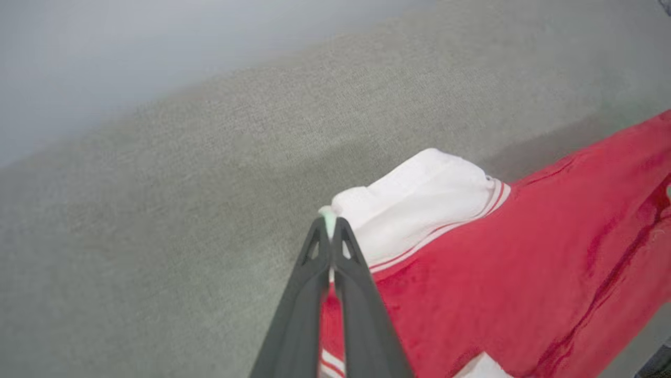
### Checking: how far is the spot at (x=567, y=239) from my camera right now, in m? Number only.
0.28

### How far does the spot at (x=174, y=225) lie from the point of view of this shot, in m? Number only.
0.23

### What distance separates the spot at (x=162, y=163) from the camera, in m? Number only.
0.24

